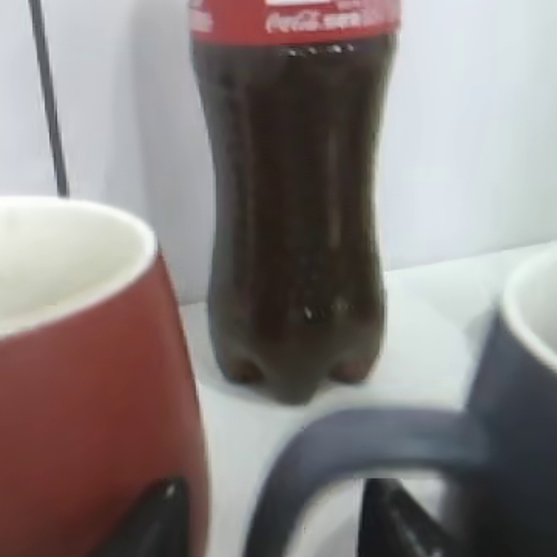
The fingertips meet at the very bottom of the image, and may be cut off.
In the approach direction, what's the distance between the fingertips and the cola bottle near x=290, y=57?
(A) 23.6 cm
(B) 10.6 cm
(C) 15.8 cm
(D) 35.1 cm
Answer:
B
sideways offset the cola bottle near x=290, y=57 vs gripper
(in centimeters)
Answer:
0.6 cm to the right
